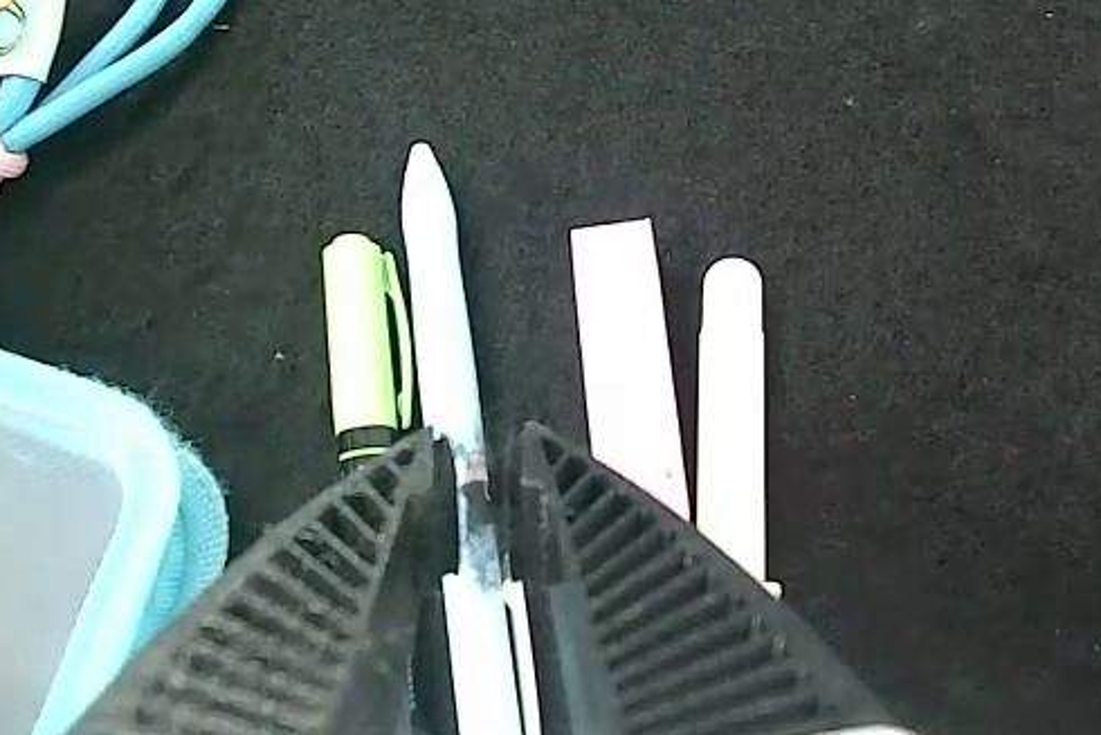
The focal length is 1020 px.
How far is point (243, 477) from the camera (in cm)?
20.5
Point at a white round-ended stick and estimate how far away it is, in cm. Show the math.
Position in the image: (731, 410)
Endpoints: (696, 419), (764, 419)
Apparent span = 764 - 696 = 68 px
True span ~ 1.3 cm
Distance = focal length * true span / apparent span = 1020 * 1.3 / 68 = 19.5 cm
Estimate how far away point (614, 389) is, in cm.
19.7
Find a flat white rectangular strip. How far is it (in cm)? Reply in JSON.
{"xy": [625, 365], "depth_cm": 19.8}
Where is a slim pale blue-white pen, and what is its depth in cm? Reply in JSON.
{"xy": [443, 320], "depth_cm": 20.0}
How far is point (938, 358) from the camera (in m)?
0.197
